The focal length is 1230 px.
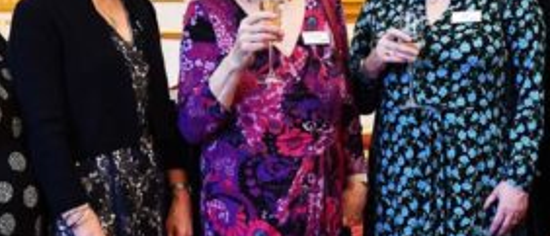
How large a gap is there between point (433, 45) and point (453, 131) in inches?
8.5

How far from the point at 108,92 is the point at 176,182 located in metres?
0.34

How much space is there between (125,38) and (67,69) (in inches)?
7.1

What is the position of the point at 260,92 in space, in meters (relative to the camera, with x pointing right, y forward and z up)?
(-0.03, 2.99, 0.06)

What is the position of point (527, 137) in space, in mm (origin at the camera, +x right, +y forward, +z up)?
(610, 2945, -47)

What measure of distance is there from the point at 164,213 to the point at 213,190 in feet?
0.43

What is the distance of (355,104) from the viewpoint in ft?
10.4

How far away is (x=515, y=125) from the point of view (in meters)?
2.98

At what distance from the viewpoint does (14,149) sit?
106 inches

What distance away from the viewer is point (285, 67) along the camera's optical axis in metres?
3.02

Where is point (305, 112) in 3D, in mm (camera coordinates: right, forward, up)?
(75, 3024, 14)

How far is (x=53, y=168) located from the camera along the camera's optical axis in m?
2.71

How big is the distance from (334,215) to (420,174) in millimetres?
246

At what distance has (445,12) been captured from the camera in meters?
3.03

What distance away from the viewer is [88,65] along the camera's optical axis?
281 cm

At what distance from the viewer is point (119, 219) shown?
2.87 m

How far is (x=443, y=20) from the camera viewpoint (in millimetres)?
3022

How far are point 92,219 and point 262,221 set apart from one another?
1.50 ft
